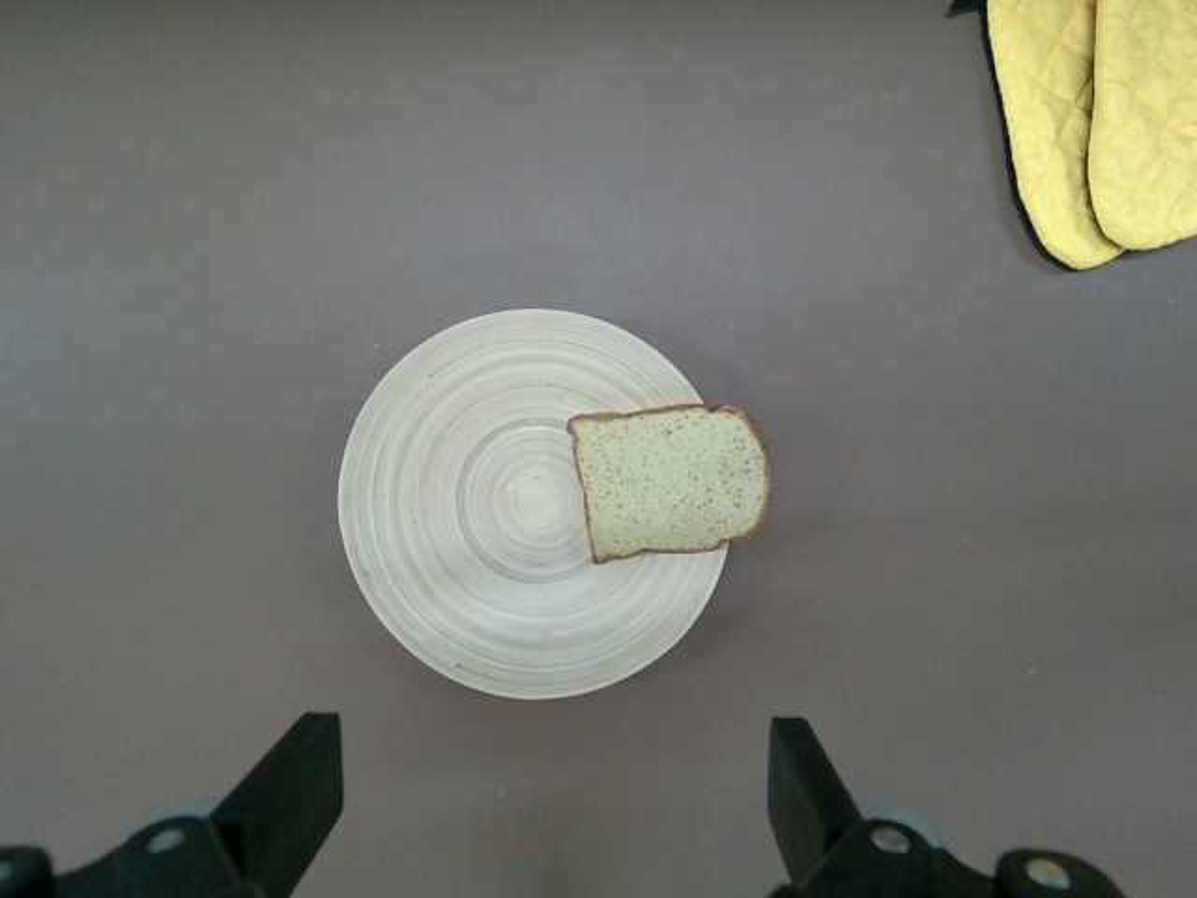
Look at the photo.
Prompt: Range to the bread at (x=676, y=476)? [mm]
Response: Approx. 532 millimeters.

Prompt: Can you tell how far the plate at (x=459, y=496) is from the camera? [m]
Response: Approx. 0.574 meters.

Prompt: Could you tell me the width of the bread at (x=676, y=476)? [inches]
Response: Approx. 5.4 inches.

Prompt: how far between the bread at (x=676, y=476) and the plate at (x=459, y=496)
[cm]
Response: Approx. 17.3 centimeters.

